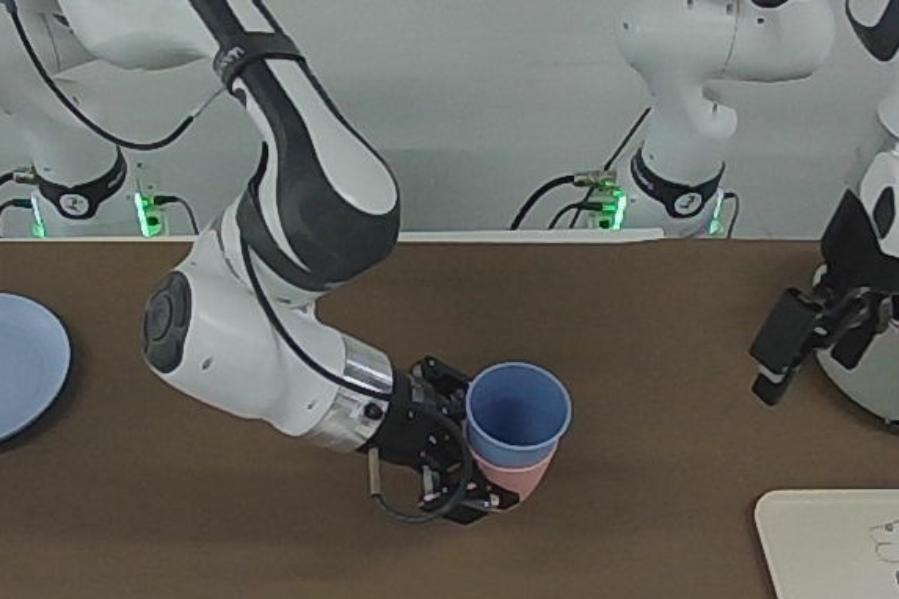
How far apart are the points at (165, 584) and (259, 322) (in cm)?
39.9
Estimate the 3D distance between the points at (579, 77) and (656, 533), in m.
1.08
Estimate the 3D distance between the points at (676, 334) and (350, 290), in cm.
40.1
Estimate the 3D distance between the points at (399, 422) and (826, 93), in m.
1.51
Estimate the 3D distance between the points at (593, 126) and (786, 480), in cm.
105.1
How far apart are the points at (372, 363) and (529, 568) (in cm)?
35.2
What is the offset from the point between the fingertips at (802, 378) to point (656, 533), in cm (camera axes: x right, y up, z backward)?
-3.9, -14.8, -26.0
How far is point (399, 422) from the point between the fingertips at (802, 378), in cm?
31.2
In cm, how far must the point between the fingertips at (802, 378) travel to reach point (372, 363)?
33.1
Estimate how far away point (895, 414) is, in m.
1.06
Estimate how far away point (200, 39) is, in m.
0.68
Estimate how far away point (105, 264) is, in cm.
121.4
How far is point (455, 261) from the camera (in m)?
1.23
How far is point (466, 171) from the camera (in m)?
1.95
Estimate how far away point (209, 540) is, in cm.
98.8
